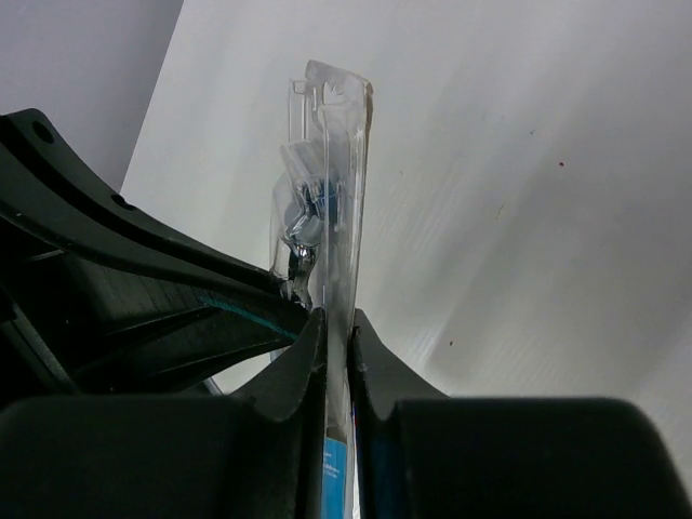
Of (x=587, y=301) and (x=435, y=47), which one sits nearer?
(x=587, y=301)

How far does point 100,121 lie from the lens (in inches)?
24.51

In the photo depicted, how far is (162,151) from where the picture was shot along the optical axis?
0.560 m

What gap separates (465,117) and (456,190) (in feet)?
0.174

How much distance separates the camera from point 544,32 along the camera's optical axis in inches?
10.71

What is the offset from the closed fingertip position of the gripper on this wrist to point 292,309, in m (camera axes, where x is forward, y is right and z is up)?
(0.007, -0.017, 0.003)

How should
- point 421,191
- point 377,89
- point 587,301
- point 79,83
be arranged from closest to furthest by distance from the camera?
1. point 587,301
2. point 421,191
3. point 377,89
4. point 79,83

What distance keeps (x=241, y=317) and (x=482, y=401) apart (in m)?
0.129

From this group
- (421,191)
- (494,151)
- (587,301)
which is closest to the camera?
(587,301)

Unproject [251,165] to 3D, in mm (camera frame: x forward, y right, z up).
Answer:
(444, -97, 100)

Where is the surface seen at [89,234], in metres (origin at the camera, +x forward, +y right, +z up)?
(0.126, -0.077, 0.008)

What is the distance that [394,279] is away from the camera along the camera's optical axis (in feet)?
1.083

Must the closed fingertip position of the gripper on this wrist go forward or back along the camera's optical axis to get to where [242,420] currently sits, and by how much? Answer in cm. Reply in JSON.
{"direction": "back", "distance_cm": 11.4}

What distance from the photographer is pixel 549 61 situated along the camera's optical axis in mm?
269

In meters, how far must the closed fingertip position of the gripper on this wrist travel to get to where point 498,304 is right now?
0.167

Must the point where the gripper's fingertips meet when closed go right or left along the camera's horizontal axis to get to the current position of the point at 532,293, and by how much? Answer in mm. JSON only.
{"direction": "right", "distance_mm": 121}

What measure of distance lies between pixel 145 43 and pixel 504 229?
0.592 meters

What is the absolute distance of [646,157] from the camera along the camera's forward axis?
0.769 ft

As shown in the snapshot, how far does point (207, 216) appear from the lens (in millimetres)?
488

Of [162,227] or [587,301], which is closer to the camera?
[162,227]

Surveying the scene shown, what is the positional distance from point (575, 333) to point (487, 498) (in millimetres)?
257

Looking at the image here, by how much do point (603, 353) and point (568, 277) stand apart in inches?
1.86

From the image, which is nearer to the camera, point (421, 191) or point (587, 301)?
point (587, 301)

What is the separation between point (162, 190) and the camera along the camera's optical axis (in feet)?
1.812

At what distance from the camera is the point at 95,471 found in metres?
0.031

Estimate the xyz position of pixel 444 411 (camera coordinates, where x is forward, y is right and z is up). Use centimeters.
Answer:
(3.3, 0.8, -1.2)

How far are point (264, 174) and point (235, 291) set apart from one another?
303 mm
